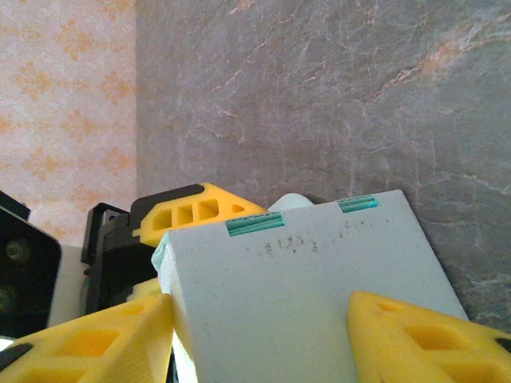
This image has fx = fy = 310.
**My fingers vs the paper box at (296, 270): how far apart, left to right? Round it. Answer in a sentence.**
For the fingers to line up with the paper box at (296, 270), the hand should shift 1 cm to the right.

